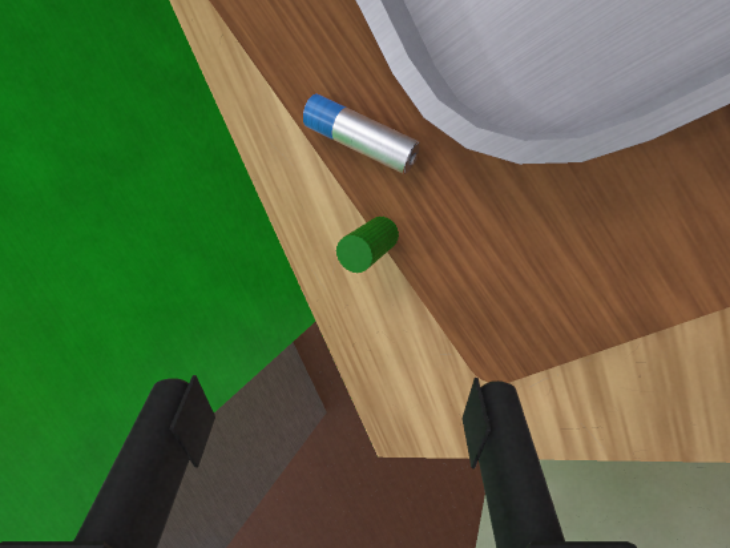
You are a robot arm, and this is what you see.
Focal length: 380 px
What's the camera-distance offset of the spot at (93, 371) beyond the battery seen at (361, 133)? Behind the battery seen at (361, 133), at a greater camera distance, sits the spot at (93, 371), by 202 mm.
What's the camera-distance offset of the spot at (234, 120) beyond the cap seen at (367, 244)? Behind the cap seen at (367, 244), at a greater camera distance, sits the spot at (234, 120), by 45 mm.
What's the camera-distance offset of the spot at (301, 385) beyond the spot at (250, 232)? Behind the spot at (250, 232), at a greater camera distance, sits the spot at (301, 385), by 940 mm.
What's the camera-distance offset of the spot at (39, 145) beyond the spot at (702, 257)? Behind the spot at (702, 257), at a greater camera distance, sits the spot at (39, 145), by 232 mm.
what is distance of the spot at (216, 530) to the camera The distance from the camera to the spot at (216, 530) is 1091 mm.
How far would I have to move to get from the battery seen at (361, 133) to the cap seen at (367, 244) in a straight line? The actual distance between the battery seen at (361, 133) and the cap seen at (367, 244) is close to 45 mm.
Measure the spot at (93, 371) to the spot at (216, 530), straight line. The spot at (93, 371) and the spot at (216, 530) sit about 986 mm from each other.
